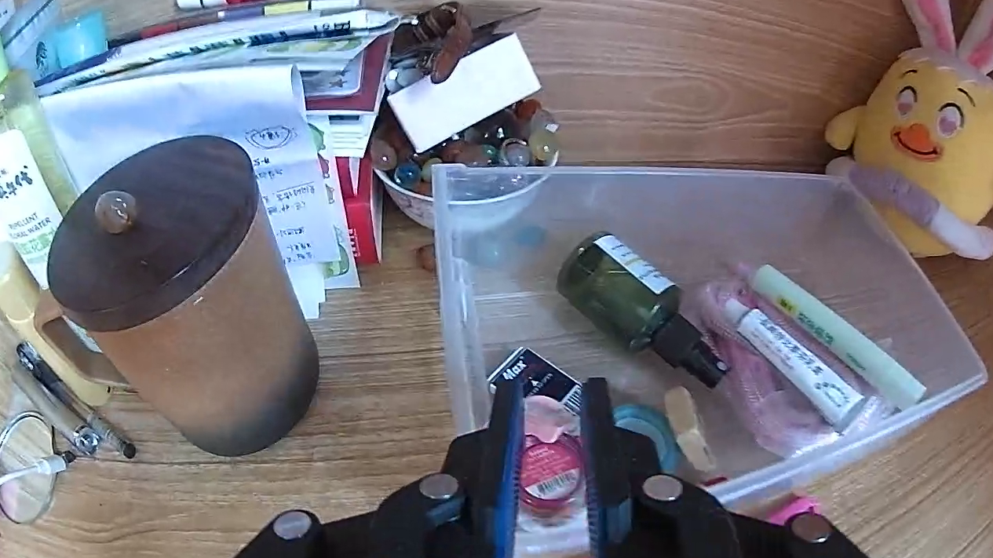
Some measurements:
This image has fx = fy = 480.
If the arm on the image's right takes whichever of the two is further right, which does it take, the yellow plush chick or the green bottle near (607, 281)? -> the yellow plush chick
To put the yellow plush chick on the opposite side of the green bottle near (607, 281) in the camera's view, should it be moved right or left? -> left
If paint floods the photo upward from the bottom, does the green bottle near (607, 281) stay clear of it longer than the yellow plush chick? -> no
